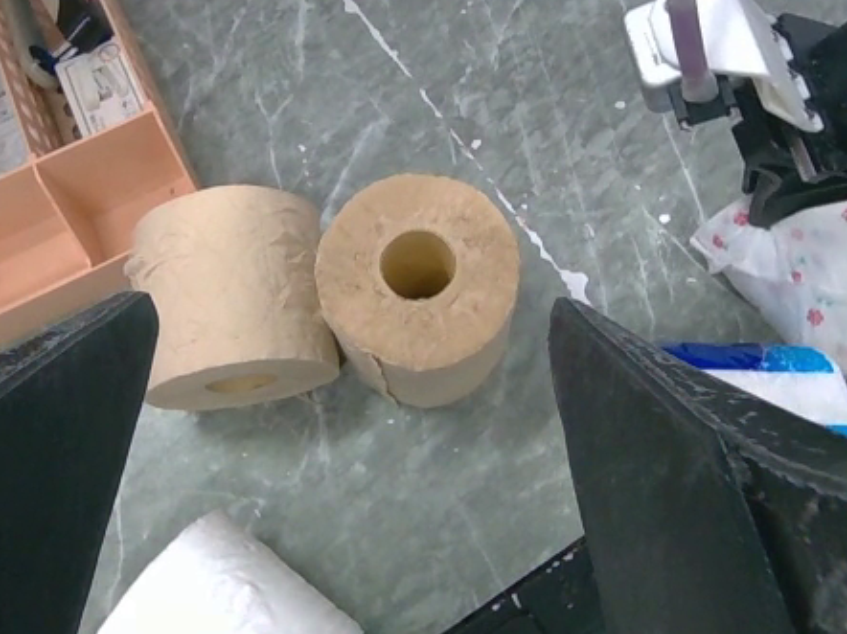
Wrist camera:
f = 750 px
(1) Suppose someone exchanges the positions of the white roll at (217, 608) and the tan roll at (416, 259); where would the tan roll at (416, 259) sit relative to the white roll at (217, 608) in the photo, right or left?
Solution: left
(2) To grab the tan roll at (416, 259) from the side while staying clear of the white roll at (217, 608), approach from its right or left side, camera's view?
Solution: right
